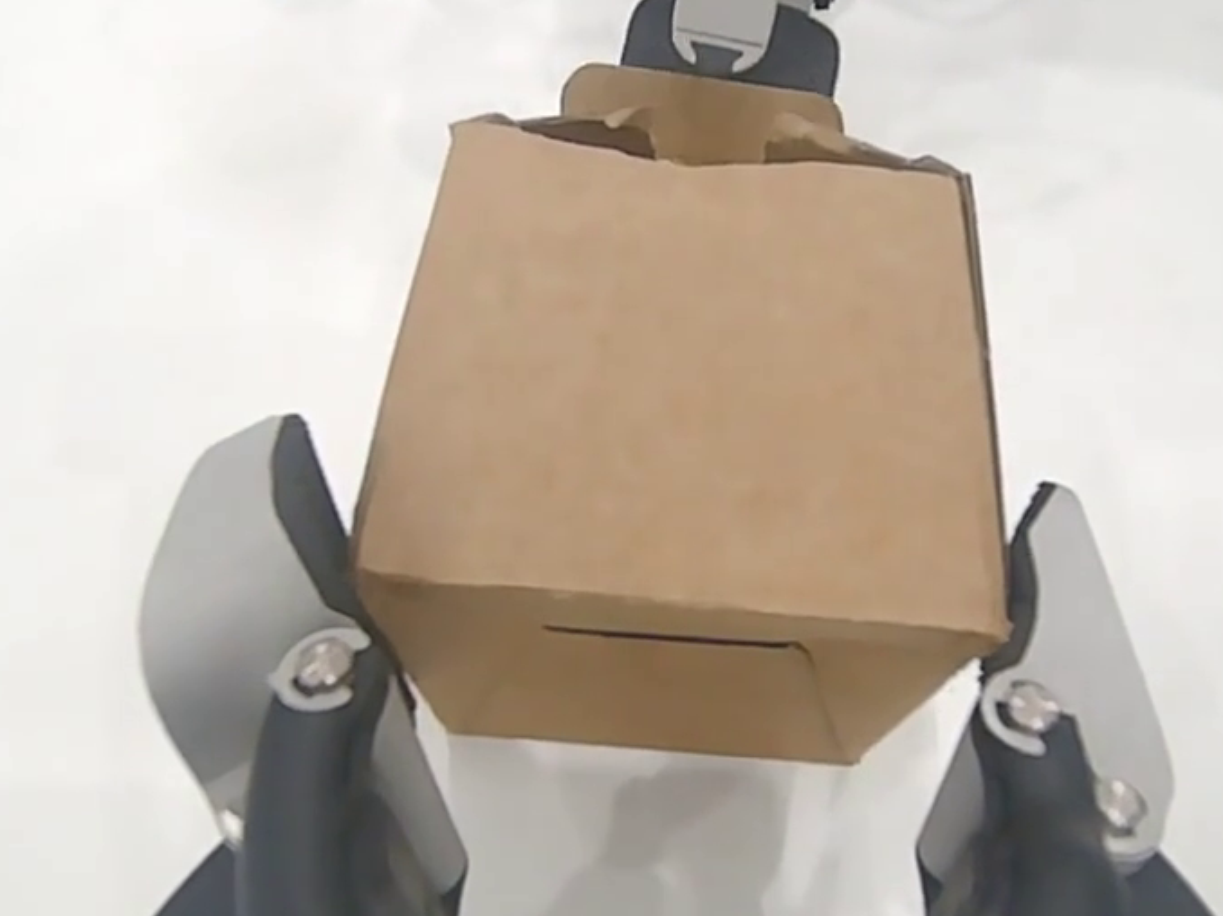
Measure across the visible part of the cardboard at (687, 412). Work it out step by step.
Real size: about 7.6 cm
Edge pixels: (385, 387), (995, 438)
Size in the image = sqrt((995 - 385)^2 + (438 - 387)^2) = 612 px
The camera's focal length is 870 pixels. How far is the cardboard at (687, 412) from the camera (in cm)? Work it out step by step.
Distance from the camera = focal length * real size / size in the image = 870 * 7.6 / 612 = 10.8 cm
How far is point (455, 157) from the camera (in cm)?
12.6
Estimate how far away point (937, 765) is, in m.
0.170
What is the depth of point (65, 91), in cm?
24.8
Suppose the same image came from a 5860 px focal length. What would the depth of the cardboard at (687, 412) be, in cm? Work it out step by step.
Distance from the camera = focal length * real size / size in the image = 5860 * 7.6 / 612 = 72.8 cm
